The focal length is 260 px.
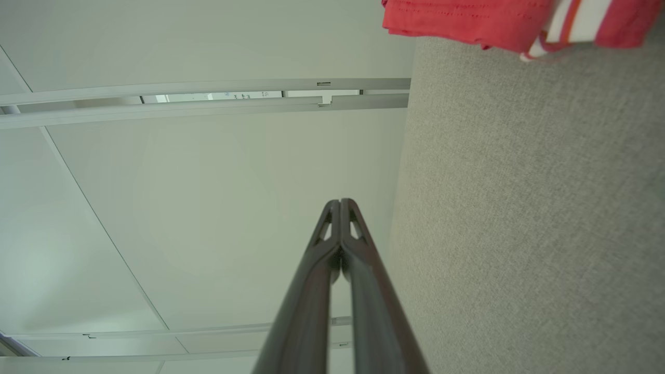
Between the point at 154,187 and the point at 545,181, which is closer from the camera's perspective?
the point at 545,181

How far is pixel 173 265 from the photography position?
0.944m

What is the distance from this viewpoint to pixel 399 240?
0.442 metres

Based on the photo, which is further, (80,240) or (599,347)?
(80,240)

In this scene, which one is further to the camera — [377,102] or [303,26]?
[377,102]

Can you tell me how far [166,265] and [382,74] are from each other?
0.989 metres

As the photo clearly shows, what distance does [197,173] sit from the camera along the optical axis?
2.516 feet

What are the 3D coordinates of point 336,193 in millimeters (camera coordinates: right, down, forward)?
(13, 27, 837)

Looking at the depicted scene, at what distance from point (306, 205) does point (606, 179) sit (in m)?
0.778

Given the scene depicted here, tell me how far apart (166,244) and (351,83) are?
0.821 m

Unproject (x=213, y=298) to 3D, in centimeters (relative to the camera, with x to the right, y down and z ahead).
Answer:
(-49.5, 47.1, 105.8)

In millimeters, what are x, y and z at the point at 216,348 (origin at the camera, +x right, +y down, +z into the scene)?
(-561, 790, 1221)

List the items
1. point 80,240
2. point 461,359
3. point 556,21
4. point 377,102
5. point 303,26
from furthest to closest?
point 80,240 > point 377,102 > point 303,26 > point 461,359 > point 556,21

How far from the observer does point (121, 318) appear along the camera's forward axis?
107.0 centimetres

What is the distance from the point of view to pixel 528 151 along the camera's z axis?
0.157 m

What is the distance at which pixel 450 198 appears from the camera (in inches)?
9.91

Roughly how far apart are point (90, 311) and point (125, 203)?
2.140ft

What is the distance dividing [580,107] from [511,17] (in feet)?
0.196

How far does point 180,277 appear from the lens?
3.211 feet

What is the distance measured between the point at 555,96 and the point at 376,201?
0.737 meters

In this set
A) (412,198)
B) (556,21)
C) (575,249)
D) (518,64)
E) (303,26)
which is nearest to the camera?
(556,21)

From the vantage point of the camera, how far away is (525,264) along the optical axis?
16.4 cm

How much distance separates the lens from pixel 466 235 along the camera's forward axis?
227mm
